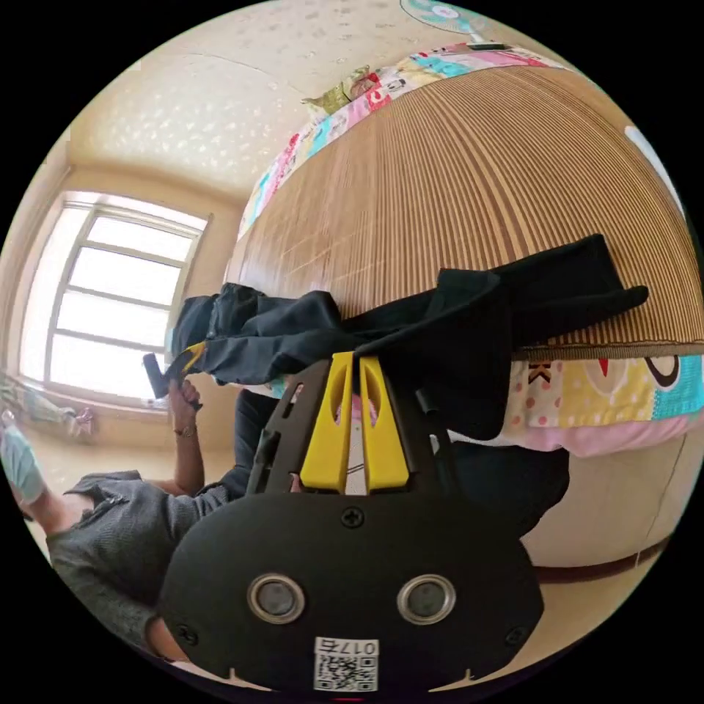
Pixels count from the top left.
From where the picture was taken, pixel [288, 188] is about 59.4 cm away.
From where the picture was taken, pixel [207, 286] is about 135.3 cm away.
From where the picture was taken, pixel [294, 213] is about 50.1 cm away.
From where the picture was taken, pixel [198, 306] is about 69.1 cm away.
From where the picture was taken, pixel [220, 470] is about 125.1 cm away.
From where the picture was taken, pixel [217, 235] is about 132.3 cm away.
